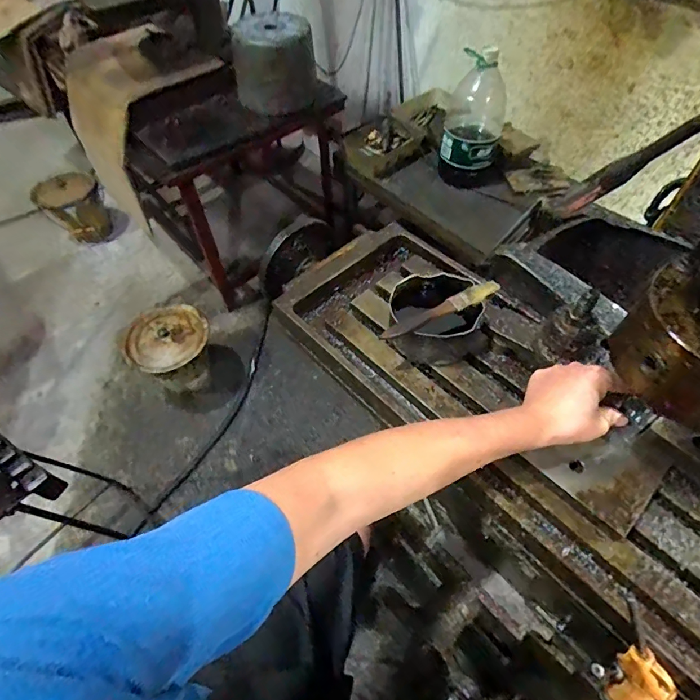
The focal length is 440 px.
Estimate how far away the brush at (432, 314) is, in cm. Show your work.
Edges: (383, 339), (498, 284)
Physical size parallel to the image plane: about 14.7 cm
Size in the image = sqrt((498 - 383)^2 + (339 - 284)^2) = 127 px
Depth = focal length * physical size / size in the image = 440 * 14.7 / 127 = 50.9 cm
